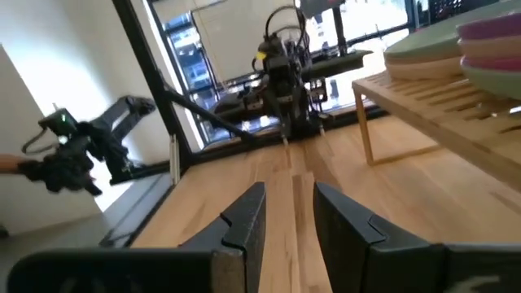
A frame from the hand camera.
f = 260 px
How far ahead of the fingertips is the purple plate at [501, 27], measured along the gripper's pointing direction (m)? Answer: Approximately 0.086 meters.
Calculate the gripper-frame translation, excluding approach, that aligns the gripper with the purple plate at [501, 27]. Give it in m. Answer: 0.139 meters to the right and 0.069 meters up to line up with the purple plate at [501, 27].
